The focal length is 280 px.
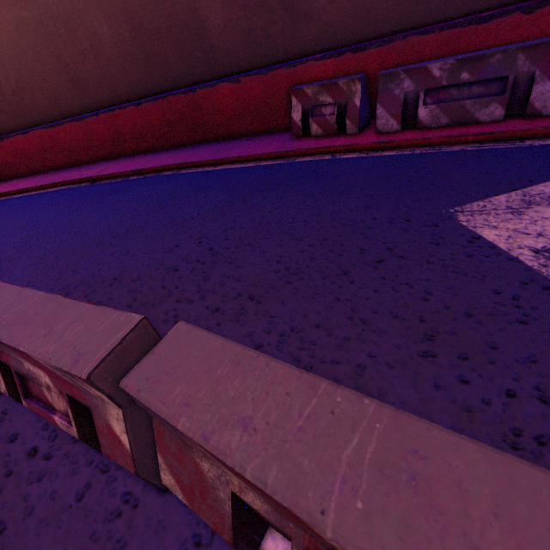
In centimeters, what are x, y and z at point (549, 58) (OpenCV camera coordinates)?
(365, -289, 366)

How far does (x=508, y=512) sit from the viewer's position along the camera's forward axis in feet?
1.70

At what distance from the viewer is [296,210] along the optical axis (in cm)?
361

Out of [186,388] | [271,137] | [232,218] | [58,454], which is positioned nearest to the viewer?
[186,388]

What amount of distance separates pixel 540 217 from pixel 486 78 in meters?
2.88

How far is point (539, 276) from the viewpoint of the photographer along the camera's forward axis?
1989 millimetres

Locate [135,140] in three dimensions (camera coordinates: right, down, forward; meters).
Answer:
(-4.15, -4.00, 8.17)

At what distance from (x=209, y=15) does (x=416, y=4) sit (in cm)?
434

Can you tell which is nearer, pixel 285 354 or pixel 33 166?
pixel 285 354

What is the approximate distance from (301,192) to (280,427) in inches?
144

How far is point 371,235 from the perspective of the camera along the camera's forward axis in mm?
2820

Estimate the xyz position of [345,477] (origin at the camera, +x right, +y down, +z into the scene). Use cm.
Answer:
(16, 45, 61)

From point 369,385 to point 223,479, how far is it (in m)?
1.04

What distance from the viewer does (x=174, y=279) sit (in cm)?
295

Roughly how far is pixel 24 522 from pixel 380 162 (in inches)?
200

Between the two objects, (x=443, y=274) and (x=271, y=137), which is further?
(x=271, y=137)

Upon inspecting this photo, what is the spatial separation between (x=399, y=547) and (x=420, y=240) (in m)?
2.51

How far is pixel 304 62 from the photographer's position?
5.69 meters

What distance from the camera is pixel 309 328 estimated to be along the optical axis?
206cm

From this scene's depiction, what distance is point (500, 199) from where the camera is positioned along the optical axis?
9.25ft

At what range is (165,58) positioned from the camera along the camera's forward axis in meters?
7.09

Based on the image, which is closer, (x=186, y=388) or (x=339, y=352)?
(x=186, y=388)

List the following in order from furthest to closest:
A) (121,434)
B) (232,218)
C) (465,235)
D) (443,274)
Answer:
(232,218), (465,235), (443,274), (121,434)
